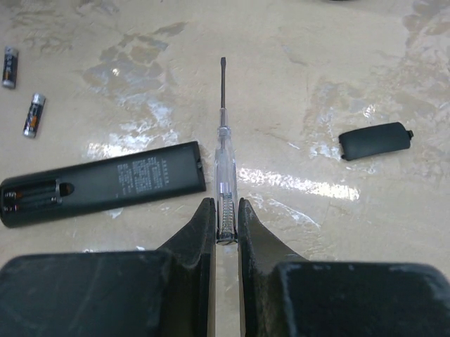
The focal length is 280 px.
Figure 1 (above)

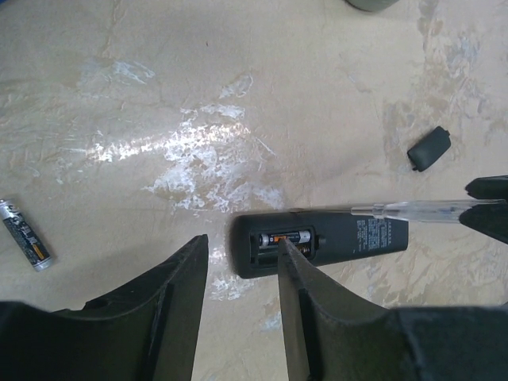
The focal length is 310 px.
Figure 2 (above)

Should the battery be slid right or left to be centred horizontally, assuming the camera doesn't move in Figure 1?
right
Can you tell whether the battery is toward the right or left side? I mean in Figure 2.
left
